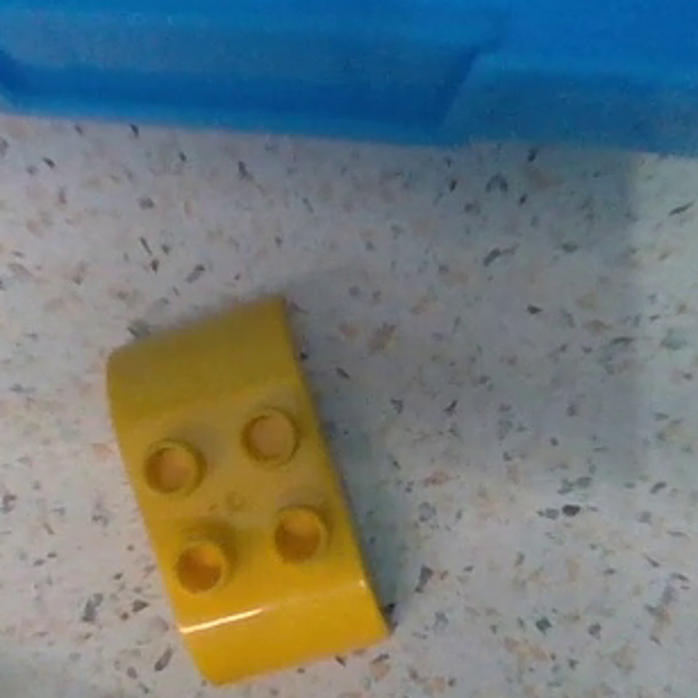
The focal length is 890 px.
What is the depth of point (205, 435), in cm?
14.1
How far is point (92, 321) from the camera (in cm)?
16.3
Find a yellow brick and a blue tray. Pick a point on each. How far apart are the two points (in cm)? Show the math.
Yellow brick: at (223, 446), depth ≈ 14.1 cm
Blue tray: at (678, 7), depth ≈ 9.7 cm
Gap across the image ≈ 7.2 cm
Depth gap = 14.1 − 9.7 = 4.4 cm
Distance = √(gap across the image² + depth gap²) = √(7.2² + 4.4²) = 8.4 cm
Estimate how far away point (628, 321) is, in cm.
15.2
